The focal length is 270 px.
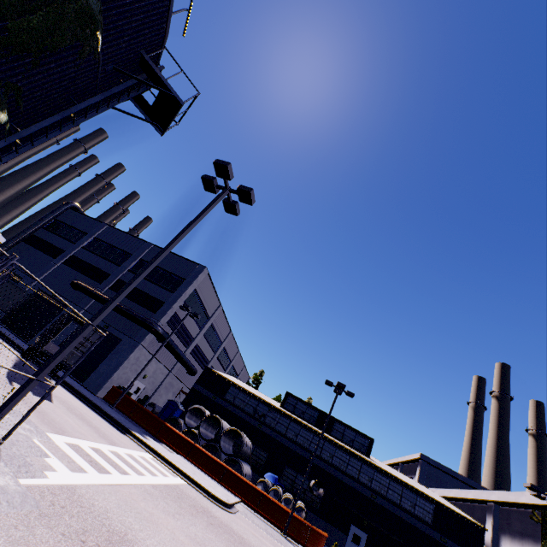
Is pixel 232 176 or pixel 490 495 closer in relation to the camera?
pixel 232 176

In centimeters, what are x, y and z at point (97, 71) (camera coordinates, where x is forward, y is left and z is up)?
(883, 570, 652)

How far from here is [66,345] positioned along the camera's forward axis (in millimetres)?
7250

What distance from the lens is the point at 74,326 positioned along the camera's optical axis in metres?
26.8

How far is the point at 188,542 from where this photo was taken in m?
8.16

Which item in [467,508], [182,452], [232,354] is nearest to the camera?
[182,452]

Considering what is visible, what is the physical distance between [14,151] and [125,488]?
11.3 metres

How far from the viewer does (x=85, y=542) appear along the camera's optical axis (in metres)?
5.31

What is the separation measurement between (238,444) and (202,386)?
7.33m

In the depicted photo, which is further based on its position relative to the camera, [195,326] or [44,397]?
[195,326]

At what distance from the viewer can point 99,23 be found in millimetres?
7141

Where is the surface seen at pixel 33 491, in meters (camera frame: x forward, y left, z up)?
(5.76, 5.05, -4.60)

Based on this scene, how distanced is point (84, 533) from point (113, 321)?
24.4 metres

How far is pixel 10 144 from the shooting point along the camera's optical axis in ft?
28.5

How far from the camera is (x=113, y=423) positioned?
1700 cm

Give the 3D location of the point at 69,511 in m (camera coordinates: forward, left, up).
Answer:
(5.91, 4.40, -5.14)

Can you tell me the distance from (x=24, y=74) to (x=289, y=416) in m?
31.5

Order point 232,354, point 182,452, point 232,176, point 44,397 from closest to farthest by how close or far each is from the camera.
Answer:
point 44,397
point 232,176
point 182,452
point 232,354

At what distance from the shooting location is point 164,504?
386 inches

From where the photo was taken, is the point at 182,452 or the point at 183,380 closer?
the point at 182,452

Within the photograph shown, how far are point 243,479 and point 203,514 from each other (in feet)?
28.7

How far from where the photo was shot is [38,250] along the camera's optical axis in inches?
1316

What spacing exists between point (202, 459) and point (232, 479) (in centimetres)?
262
